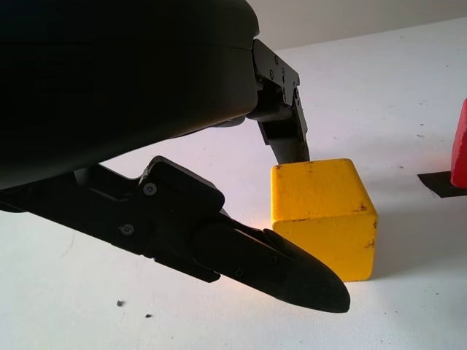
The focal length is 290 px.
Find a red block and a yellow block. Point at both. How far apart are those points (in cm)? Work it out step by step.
Red block: pixel (460, 147), depth ≈ 17.2 cm
Yellow block: pixel (323, 209), depth ≈ 13.0 cm
Difference across the image ≈ 10.2 cm
Depth difference = 17.2 - 13.0 = 4.2 cm
Total distance = √(difference across the image² + depth difference²) = √(10.2² + 4.2²) = 11.0 cm
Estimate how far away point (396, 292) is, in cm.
14.5
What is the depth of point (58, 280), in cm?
18.7
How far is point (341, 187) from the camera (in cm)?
14.0
